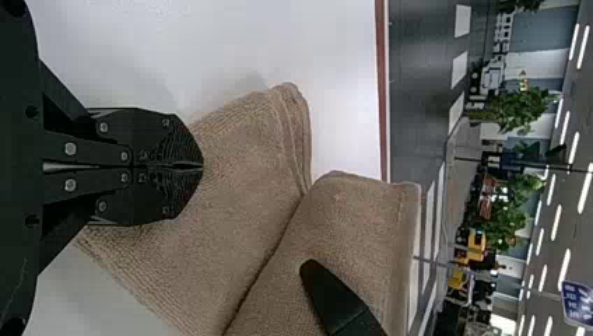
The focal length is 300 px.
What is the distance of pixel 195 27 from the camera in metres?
0.196

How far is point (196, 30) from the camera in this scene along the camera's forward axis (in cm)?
19.7

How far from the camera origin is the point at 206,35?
0.203m
